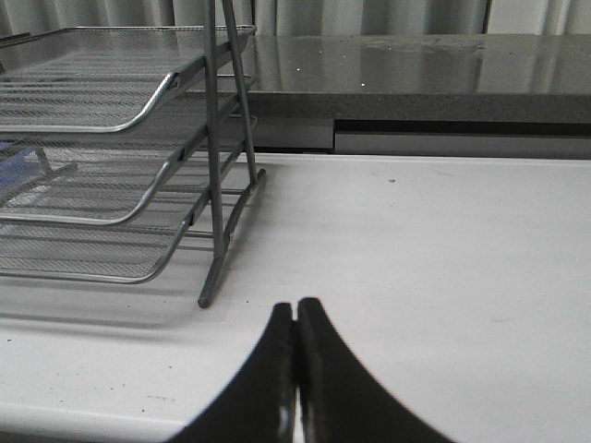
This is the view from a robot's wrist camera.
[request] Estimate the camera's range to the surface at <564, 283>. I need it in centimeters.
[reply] It's about 40.7 cm away.
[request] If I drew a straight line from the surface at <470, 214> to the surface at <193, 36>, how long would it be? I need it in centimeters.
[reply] Around 41.1 cm, point to point.
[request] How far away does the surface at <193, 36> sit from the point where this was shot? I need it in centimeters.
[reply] Estimated at 59.5 cm.
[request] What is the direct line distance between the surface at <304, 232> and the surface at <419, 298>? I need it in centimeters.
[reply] My estimate is 15.1 cm.
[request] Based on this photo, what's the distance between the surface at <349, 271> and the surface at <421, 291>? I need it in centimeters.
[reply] I'd say 6.8 cm.
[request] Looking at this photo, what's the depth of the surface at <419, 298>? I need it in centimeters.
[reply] Roughly 39.5 cm.
